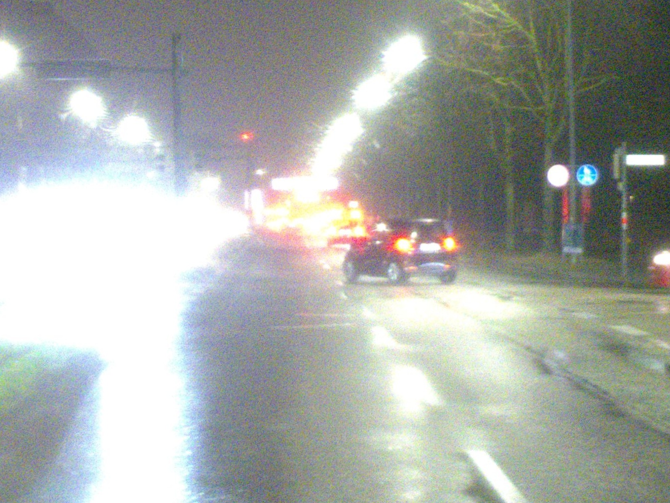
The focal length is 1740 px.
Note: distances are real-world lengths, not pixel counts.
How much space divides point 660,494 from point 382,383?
618 centimetres

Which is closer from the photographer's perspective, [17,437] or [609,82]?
[17,437]

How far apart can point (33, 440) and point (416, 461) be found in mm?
2759

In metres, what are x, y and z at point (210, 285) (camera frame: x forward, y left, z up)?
(42.32, 3.03, -0.81)

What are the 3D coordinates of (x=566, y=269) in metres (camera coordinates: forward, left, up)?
(53.04, -7.06, -0.55)

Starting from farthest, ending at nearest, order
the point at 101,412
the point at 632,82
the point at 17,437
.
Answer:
the point at 632,82, the point at 101,412, the point at 17,437

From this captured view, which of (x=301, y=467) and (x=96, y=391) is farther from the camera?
(x=96, y=391)

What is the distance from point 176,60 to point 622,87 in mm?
16416

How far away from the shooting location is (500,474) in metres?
10.7

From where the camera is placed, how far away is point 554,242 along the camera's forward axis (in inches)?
2090

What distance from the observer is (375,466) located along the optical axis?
11090 mm

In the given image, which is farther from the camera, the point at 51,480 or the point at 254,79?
the point at 254,79

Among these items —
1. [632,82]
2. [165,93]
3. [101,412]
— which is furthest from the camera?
[632,82]

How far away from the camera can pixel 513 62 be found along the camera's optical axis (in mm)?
55546

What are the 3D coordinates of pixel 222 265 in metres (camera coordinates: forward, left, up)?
(42.19, 2.74, -0.34)

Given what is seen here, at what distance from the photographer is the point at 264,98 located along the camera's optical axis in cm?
4229

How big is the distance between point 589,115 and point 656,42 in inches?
125

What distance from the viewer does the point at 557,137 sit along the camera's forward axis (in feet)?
174

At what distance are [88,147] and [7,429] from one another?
30.3m

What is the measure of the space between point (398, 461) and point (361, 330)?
11.0 meters

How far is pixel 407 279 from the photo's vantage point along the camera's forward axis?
39763mm

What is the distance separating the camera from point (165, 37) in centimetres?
4195

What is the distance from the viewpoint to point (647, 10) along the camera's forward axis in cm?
5561
